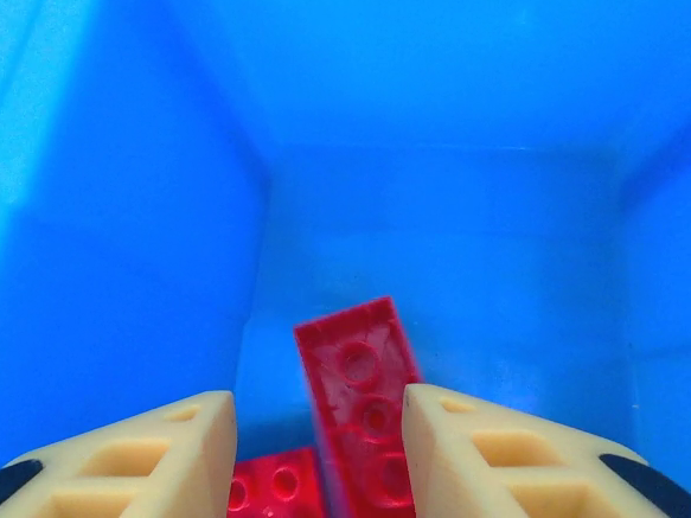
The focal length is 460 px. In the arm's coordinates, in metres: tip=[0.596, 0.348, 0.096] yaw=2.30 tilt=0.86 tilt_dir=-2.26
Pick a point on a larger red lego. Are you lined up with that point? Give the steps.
Larger red lego: pixel (357, 358)
Where the gripper would land, going straight down: (343, 414)
Gap right in the image ≈ 0.004 m
Gap up in the image ≈ 0.015 m
Image right, in the arm's axes = (cos(yaw), sin(yaw)) = (cos(2.30), sin(2.30)) = (-0.666, 0.746)
Image up, in the arm's axes = (-sin(yaw), cos(yaw)) = (-0.746, -0.666)
Move = gap right × image right + gap up × image up = 0.004 × (-0.666, 0.746) + 0.015 × (-0.746, -0.666) = (-0.014, -0.007) m
New position = tip + move = (0.596, 0.348) + (-0.014, -0.007) = (0.582, 0.341) m
Distance to move = √((-0.014)² + (-0.007)²) = 0.016 m
Lined up (within 0.02 m)? 0.016 < 0.02, so yes
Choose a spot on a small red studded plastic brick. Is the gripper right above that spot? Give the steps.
Small red studded plastic brick: pixel (276, 485)
Where the gripper would land, going straight down: (343, 414)
Gap right in the image ≈ -0.020 m
Gap up in the image ≈ -0.017 m
Image right, in the arm's axes = (cos(yaw), sin(yaw)) = (cos(2.30), sin(2.30)) = (-0.666, 0.746)
Image up, in the arm's axes = (-sin(yaw), cos(yaw)) = (-0.746, -0.666)
Move = gap right × image right + gap up × image up = -0.020 × (-0.666, 0.746) + (-0.017) × (-0.746, -0.666) = (0.026, -0.004) m
New position = tip + move = (0.596, 0.348) + (0.026, -0.004) = (0.622, 0.344) m
Distance to move = √(0.026² + (-0.004)²) = 0.026 m
Lined up (within 0.02 m)? 0.026 ≥ 0.02, so no
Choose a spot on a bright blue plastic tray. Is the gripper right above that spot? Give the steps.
Bright blue plastic tray: pixel (202, 151)
Where the gripper would land, going straight down: (343, 414)
Gap right in the image ≈ -0.031 m
Gap up in the image ≈ 0.066 m
Image right, in the arm's axes = (cos(yaw), sin(yaw)) = (cos(2.30), sin(2.30)) = (-0.666, 0.746)
Image up, in the arm's axes = (-sin(yaw), cos(yaw)) = (-0.746, -0.666)
Move = gap right × image right + gap up × image up = -0.031 × (-0.666, 0.746) + 0.066 × (-0.746, -0.666) = (-0.029, -0.067) m
New position = tip + move = (0.596, 0.348) + (-0.029, -0.067) = (0.567, 0.281) m
Distance to move = √((-0.029)² + (-0.067)²) = 0.073 m
Lined up (within 0.02 m)? 0.073 ≥ 0.02, so no
